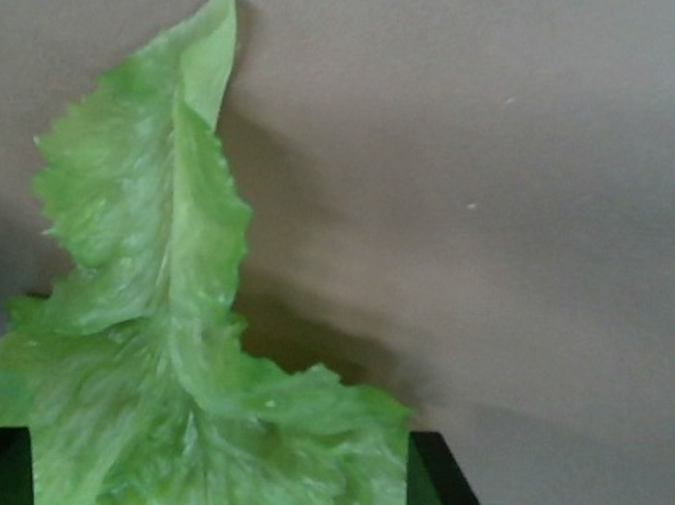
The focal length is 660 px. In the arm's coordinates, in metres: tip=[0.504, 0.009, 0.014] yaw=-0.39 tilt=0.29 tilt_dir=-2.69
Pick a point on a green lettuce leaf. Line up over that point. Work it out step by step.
Green lettuce leaf: at (172, 410)
Spot straight below the gripper: (234, 422)
Error right in the picture ≈ -0.016 m
Error up in the picture ≈ 0.003 m
Picture right, in the arm's axes = (cos(yaw), sin(yaw)) = (cos(-0.39), sin(-0.39)) = (0.925, -0.380)
Picture up, in the arm's axes = (-sin(yaw), cos(yaw)) = (0.380, 0.925)
Move = error right · picture right + error up · picture up = -0.016 · (0.925, -0.380) + 0.003 · (0.380, 0.925) = (-0.014, 0.009) m
Goal = tip + move = (0.504, 0.009) + (-0.014, 0.009) = (0.490, 0.018) m
Distance to move = √((-0.014)² + 0.009²) = 0.017 m
Lined up already (within 0.02 m)? 0.017 < 0.02, so yes
